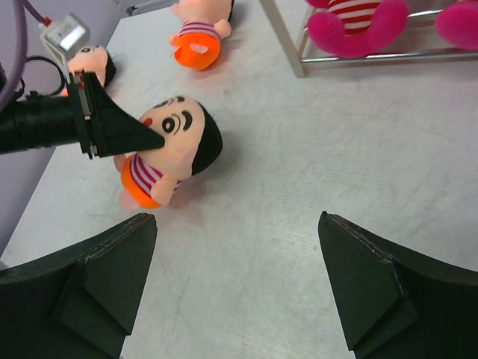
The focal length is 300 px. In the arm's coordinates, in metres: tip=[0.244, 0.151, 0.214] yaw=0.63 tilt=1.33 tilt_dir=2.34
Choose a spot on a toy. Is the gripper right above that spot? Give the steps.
Toy: at (153, 173)
Where the gripper would land: (333, 266)
Error right in the picture ≈ -0.200 m
Error up in the picture ≈ 0.123 m
Picture right, in the arm's axes = (cos(yaw), sin(yaw)) = (cos(0.63), sin(0.63)) = (0.808, 0.589)
Picture up, in the arm's axes = (-sin(yaw), cos(yaw)) = (-0.589, 0.808)
Move = error right · picture right + error up · picture up = -0.200 · (0.808, 0.589) + 0.123 · (-0.589, 0.808) = (-0.234, -0.018) m
Target = tip + move = (0.244, 0.151) + (-0.234, -0.018) = (0.010, 0.133) m
Length of the move = √((-0.234)² + (-0.018)²) = 0.235 m
Lined up (within 0.02 m)? 0.235 ≥ 0.02, so no
